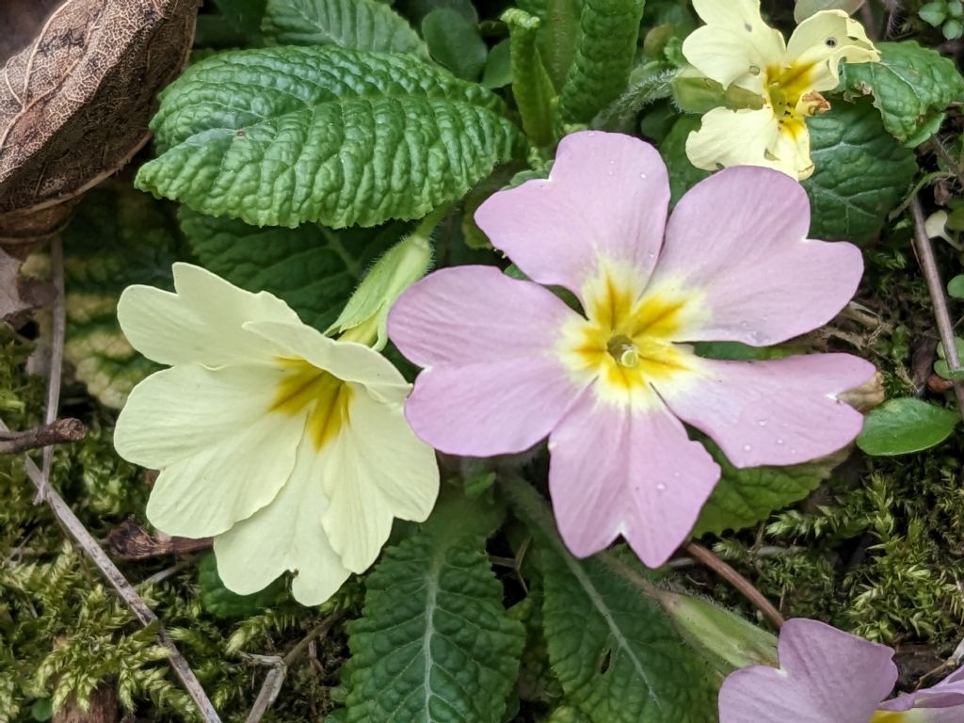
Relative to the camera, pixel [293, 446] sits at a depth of 0.120 meters.
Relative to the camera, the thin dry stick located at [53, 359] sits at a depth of 0.142 meters.
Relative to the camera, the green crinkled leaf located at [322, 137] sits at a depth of 0.123 meters.
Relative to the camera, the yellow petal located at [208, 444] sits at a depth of 0.118 meters.
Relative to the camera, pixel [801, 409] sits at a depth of 0.105 meters.
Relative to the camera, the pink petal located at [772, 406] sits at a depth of 0.105 meters.
